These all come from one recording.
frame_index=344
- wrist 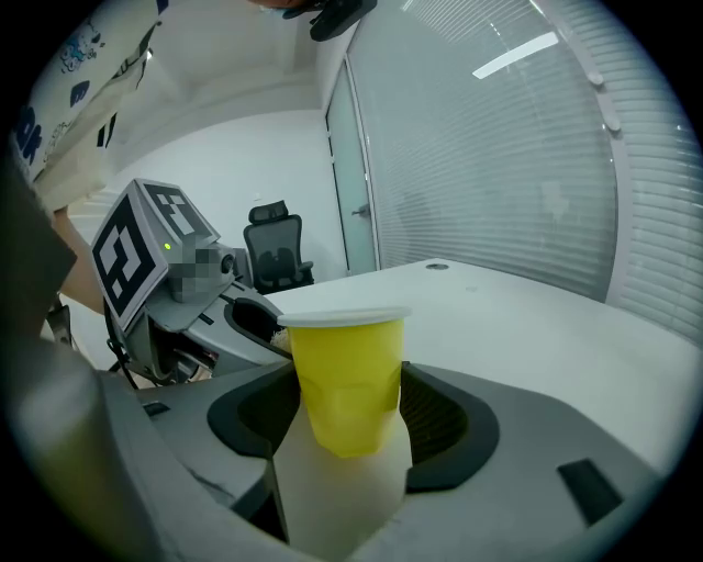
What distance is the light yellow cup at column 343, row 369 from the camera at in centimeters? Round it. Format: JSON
{"estimate_cm": 7}
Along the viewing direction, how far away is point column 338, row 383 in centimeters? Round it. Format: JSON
{"estimate_cm": 6}
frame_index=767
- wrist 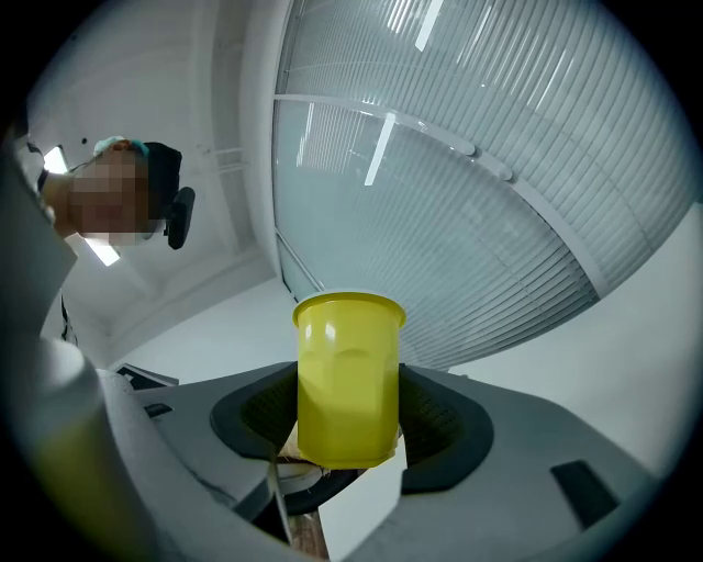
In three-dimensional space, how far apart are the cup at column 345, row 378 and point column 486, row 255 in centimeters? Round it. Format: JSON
{"estimate_cm": 46}
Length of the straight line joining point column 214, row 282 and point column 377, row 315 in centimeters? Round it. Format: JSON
{"estimate_cm": 281}
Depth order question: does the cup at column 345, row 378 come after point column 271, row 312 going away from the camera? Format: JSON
{"estimate": false}
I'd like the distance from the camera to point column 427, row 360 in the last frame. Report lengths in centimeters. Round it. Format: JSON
{"estimate_cm": 67}
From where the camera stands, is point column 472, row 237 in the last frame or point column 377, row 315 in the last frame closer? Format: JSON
{"estimate": "point column 377, row 315 in the last frame"}
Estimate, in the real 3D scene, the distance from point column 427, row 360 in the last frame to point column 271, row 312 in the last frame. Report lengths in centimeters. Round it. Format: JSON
{"estimate_cm": 187}
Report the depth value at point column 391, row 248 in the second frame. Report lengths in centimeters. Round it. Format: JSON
{"estimate_cm": 58}
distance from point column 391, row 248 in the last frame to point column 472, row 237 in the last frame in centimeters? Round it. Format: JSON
{"estimate_cm": 28}
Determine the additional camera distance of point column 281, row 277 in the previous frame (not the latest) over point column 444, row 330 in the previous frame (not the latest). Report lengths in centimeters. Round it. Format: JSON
{"estimate_cm": 110}
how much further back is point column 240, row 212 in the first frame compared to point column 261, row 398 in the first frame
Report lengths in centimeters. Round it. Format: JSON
{"estimate_cm": 149}
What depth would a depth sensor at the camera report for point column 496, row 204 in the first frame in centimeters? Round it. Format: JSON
{"estimate_cm": 35}
